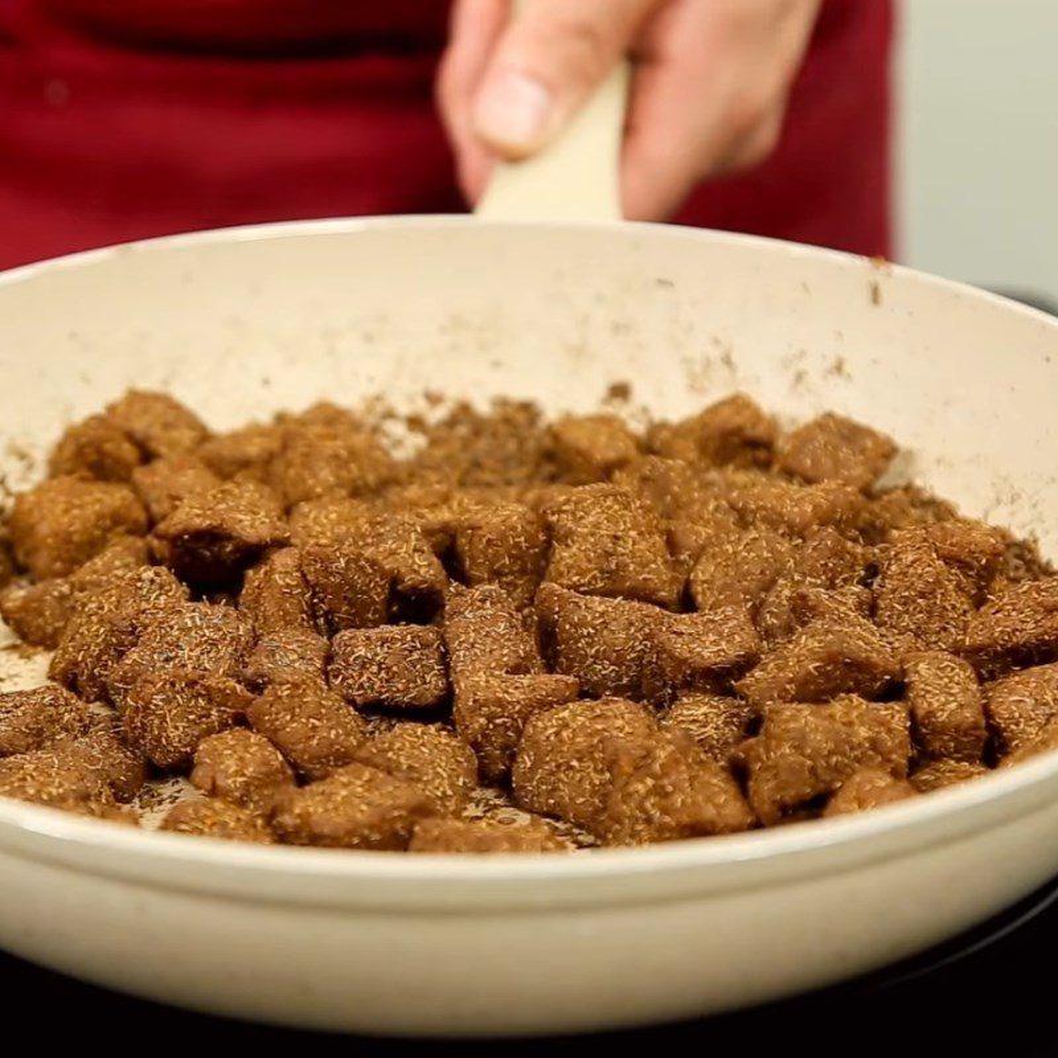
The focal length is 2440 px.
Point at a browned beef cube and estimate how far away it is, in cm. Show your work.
Location: (821, 751)
Endpoints: (749, 779), (907, 718)
Apparent size = sqrt((907 - 749)^2 + (779 - 718)^2) = 169 px
Actual size ≈ 3.2 cm
Depth = focal length * actual size / apparent size = 2440 * 3.2 / 169 = 46.2 cm
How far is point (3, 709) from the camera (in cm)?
49.4
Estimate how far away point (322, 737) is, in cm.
47.9
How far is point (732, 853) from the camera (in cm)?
38.4
